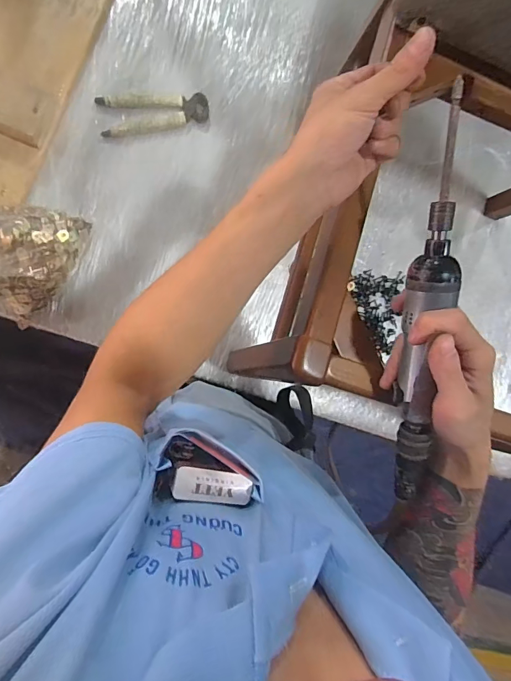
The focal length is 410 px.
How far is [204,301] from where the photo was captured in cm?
32.9

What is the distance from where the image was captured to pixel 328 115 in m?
0.288

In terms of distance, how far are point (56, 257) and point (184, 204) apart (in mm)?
243

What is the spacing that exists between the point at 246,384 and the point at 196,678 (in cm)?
61.9

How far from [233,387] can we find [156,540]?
55.6cm

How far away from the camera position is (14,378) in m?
1.436

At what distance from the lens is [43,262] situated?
25.56 inches

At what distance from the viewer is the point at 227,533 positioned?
0.255m

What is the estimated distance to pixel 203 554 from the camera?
0.750ft

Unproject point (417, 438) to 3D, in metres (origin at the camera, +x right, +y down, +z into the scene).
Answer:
(0.141, 0.085, 0.357)

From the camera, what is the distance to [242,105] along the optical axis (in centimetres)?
78.1

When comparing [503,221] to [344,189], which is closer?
[344,189]

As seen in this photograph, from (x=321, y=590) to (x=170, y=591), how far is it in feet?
0.330

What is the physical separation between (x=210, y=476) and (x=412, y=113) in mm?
783

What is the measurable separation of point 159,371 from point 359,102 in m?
0.251

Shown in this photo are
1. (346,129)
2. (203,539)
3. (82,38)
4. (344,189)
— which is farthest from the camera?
(82,38)

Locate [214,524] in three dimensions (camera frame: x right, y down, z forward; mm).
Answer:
(-26, 117, 260)

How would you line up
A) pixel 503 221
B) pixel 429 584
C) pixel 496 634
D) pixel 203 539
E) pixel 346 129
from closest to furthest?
1. pixel 203 539
2. pixel 346 129
3. pixel 429 584
4. pixel 503 221
5. pixel 496 634

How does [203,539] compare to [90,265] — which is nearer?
[203,539]

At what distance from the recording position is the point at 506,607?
5.751ft

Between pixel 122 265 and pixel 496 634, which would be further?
pixel 496 634

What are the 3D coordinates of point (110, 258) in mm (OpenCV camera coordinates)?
(-263, -148, 742)

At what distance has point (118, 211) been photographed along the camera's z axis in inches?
29.01
